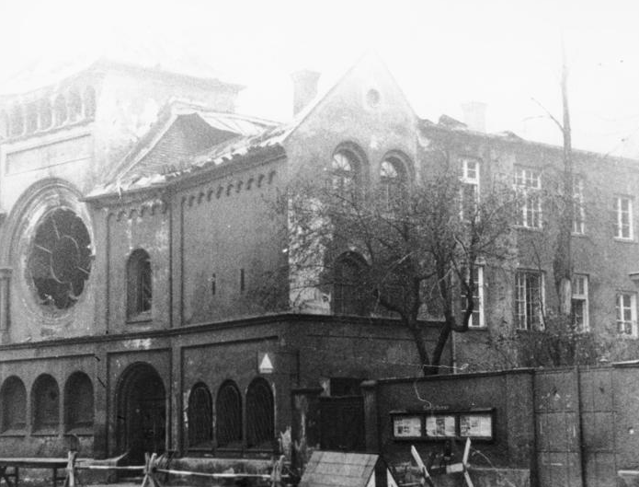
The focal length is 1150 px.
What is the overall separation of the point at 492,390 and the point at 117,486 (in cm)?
1289

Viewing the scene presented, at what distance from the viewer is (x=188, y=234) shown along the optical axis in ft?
107

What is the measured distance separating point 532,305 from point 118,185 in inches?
517

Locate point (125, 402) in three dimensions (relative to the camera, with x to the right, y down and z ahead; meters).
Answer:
(-5.86, 4.81, 34.86)

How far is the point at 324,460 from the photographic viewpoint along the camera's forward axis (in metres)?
21.1

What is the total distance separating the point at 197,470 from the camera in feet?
102

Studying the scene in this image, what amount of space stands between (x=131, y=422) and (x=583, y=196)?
1578 cm

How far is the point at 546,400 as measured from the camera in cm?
2145

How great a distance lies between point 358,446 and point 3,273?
17.8 metres

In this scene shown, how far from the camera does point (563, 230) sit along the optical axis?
32.7m

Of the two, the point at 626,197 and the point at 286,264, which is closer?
the point at 286,264

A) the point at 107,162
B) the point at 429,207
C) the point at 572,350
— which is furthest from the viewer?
the point at 107,162

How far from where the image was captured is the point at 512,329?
33949 millimetres

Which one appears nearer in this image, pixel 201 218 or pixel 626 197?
pixel 201 218

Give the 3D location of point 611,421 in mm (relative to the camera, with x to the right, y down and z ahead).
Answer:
(5099, 3095, 20210)

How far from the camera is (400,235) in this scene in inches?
1051

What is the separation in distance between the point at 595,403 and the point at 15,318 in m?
23.6

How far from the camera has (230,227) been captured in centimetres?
3111

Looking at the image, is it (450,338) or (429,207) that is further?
(450,338)

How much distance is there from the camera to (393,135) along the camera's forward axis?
31.9 metres

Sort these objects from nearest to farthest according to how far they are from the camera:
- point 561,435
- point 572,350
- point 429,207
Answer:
point 561,435 < point 429,207 < point 572,350

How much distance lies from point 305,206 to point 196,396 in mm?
7136

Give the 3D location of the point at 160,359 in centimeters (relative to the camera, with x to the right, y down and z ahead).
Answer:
(-460, 335, 3334)
